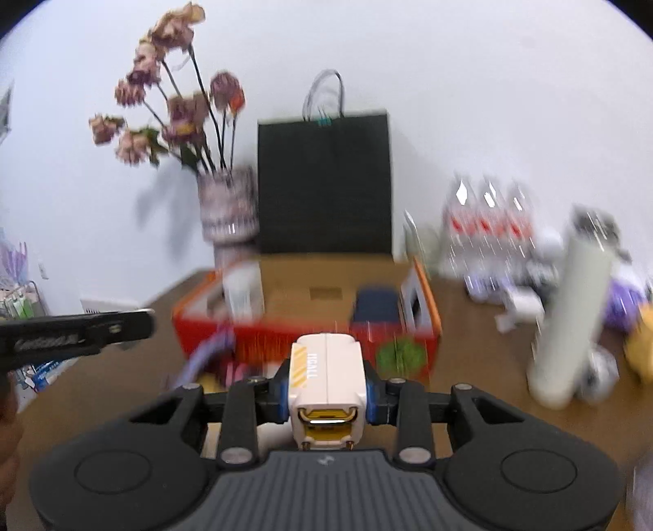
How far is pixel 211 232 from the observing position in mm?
578

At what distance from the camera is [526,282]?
0.548 m

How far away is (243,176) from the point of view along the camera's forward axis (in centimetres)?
55.2

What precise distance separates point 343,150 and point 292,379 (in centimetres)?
46.7

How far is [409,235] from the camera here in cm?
57.7

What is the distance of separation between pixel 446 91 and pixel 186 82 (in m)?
0.606

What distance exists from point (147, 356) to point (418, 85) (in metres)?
0.685

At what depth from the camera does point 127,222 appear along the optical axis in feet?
2.545

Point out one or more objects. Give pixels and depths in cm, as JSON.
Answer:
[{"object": "tall white flask", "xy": [571, 319], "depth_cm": 22.7}]

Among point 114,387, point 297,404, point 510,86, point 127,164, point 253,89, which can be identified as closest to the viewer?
point 297,404

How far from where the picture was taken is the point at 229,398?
0.268 feet

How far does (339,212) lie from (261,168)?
17.0cm

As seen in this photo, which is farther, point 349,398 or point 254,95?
point 254,95

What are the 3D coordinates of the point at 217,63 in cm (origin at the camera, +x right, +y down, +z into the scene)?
(-26.3, -54.4, 53.2)

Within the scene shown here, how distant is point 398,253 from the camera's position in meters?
0.640

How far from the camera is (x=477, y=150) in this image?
50.7 cm

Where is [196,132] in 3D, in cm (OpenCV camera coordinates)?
(-23.0, -27.7, 43.8)

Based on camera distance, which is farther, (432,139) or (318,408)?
(432,139)
